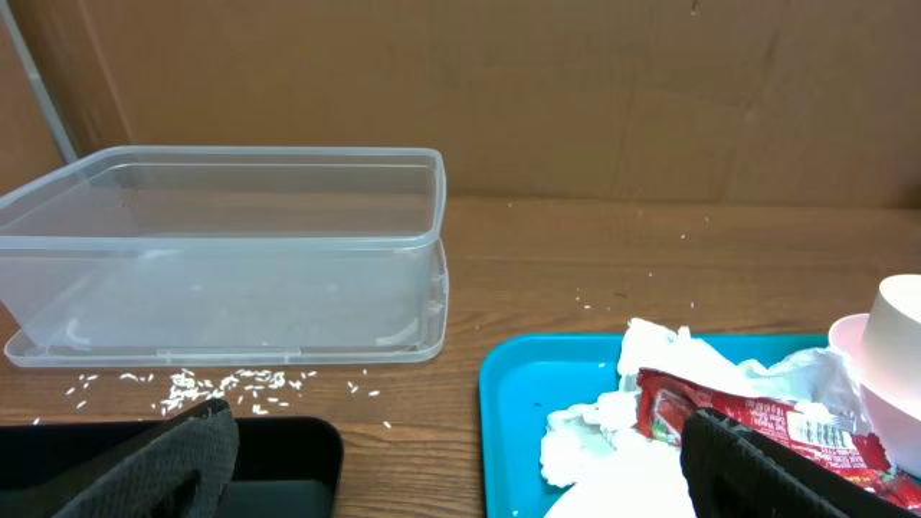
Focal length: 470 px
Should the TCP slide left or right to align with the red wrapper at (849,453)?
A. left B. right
B
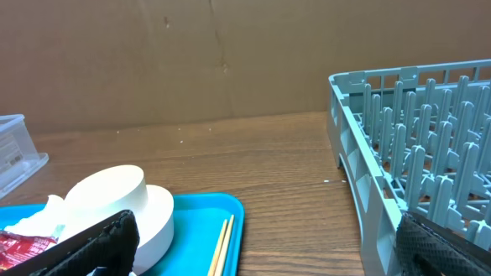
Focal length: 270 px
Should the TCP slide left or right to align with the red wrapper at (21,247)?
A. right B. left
B
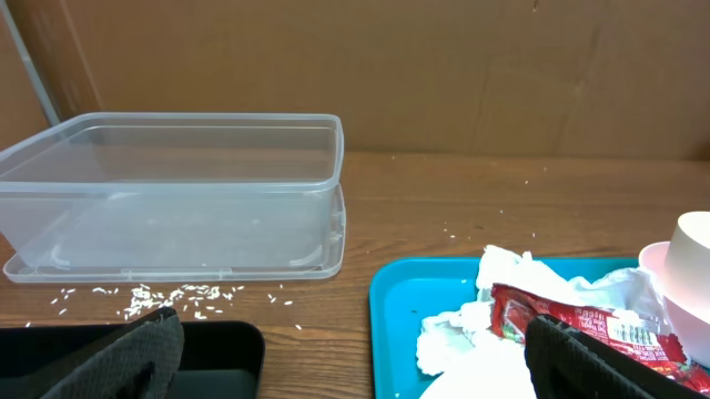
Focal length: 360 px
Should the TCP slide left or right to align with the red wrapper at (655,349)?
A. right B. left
A
